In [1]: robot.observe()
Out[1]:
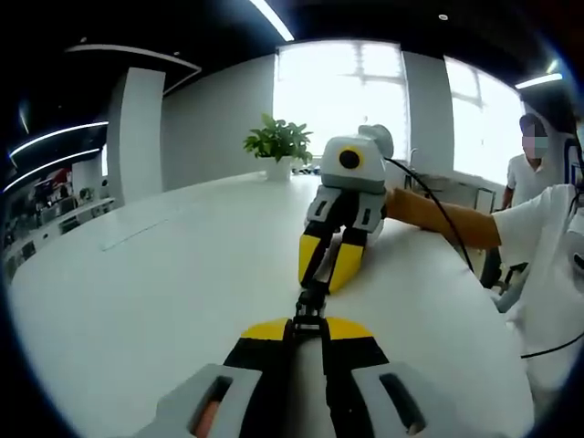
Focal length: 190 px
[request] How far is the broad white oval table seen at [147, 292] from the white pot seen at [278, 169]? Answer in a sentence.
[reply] It's about 2.8 feet.
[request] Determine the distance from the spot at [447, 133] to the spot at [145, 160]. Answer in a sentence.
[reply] It's about 13.6 feet.
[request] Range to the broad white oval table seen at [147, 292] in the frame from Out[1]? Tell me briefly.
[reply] About 0.5 feet.
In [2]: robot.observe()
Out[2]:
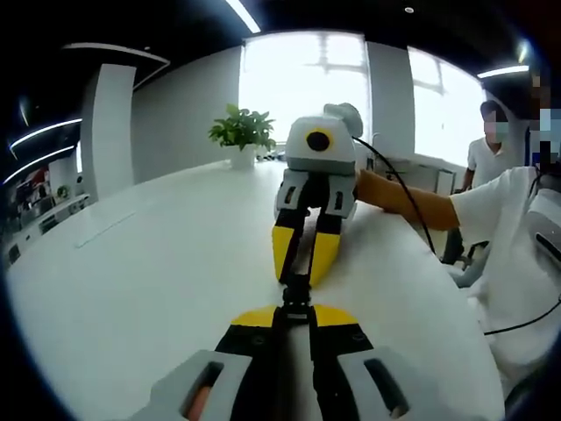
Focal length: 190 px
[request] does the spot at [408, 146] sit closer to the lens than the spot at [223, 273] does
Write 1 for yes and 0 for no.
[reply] 0
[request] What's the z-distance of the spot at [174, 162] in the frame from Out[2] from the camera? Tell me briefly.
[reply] Approximately 7.8 feet.
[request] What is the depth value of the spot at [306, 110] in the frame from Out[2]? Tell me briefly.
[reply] 6.7 feet.
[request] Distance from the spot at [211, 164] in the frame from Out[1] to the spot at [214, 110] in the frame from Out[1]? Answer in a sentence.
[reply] They're about 2.7 feet apart.
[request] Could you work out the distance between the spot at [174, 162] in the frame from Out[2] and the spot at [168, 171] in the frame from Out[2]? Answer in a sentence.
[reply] I'd say 0.6 feet.
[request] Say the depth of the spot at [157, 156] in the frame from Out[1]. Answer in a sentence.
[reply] The camera is 7.5 feet from the spot at [157, 156] in the frame from Out[1].
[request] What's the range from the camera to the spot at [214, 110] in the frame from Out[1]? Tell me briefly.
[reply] Depth: 7.4 feet.
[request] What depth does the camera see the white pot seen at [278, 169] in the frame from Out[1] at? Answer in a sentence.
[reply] It's about 3.0 feet away.
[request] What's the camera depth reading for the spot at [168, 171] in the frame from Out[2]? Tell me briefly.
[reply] Looks like 7.9 feet.
